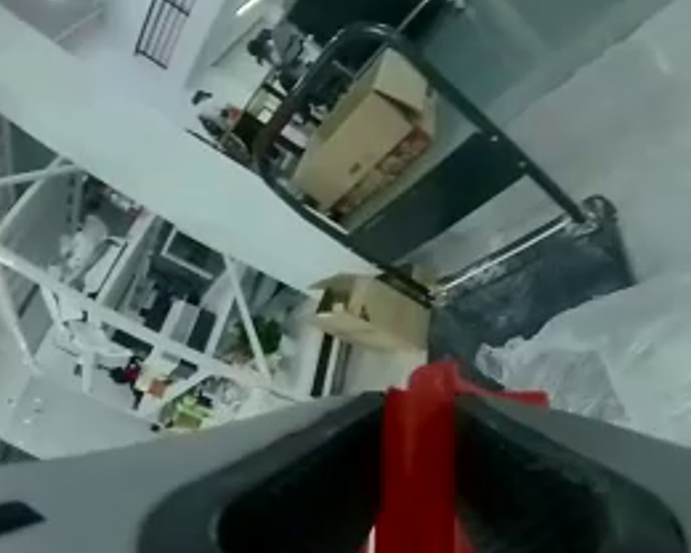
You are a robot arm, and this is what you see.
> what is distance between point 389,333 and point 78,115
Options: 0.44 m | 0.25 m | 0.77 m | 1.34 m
1.34 m
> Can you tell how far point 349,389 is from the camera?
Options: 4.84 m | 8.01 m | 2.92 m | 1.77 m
1.77 m
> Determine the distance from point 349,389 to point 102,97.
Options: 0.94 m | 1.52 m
1.52 m
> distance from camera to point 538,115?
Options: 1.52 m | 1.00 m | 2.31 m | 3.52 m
1.00 m
